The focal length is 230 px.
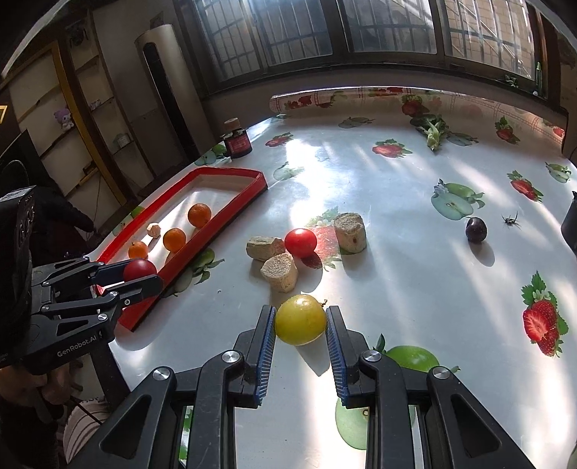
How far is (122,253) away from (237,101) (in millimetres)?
1824

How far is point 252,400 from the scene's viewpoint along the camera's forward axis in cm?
5.8

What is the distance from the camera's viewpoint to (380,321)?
0.175 metres

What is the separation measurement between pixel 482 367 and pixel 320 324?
5.91 inches

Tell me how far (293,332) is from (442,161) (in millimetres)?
383

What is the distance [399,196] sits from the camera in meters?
0.285

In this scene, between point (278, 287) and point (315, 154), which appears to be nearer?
point (278, 287)

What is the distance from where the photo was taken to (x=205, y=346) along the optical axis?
19.7 centimetres

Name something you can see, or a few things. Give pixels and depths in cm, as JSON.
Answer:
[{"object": "table", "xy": [407, 264], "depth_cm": 20.8}, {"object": "yellow fruit", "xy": [301, 319], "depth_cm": 10.9}]

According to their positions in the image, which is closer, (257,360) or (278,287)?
(257,360)

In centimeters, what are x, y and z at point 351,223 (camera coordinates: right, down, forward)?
(6.4, -1.2, 23.1)

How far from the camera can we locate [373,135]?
17.72 inches

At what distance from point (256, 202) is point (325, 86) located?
4.349 feet

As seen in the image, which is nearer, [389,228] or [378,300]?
[378,300]

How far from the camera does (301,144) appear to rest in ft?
1.600

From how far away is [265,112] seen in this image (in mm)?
1683

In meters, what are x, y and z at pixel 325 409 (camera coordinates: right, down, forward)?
(0.026, 0.127, 0.134)

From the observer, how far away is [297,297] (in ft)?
0.395
